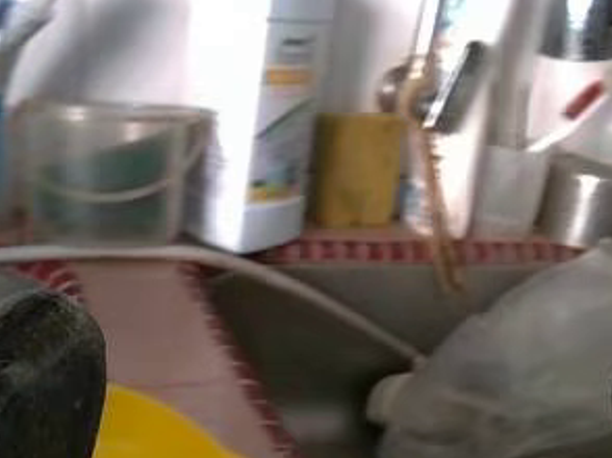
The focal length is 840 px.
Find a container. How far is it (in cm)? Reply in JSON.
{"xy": [107, 169], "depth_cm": 52.0}
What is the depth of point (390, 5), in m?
0.667
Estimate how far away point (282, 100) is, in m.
0.570
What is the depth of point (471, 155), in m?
0.670
